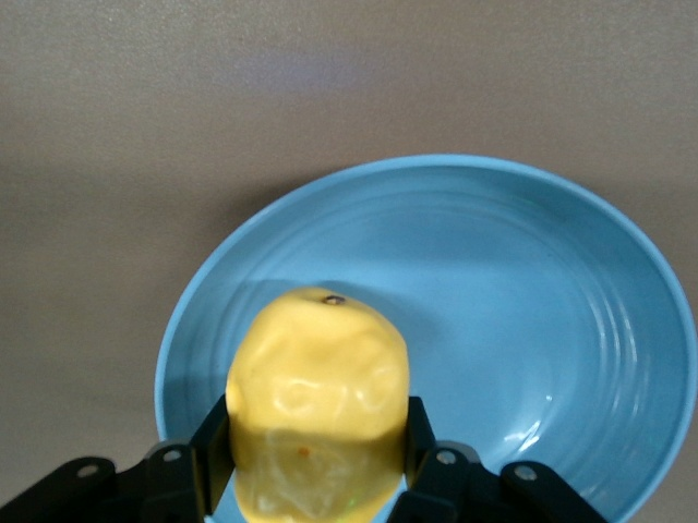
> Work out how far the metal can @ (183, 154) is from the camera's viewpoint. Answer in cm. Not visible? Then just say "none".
none
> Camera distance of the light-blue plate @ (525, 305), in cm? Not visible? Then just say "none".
16.1
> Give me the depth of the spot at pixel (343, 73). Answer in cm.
13.8
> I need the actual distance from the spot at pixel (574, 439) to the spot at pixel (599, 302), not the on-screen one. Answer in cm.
6.2
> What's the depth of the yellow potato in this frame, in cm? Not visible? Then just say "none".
12.0
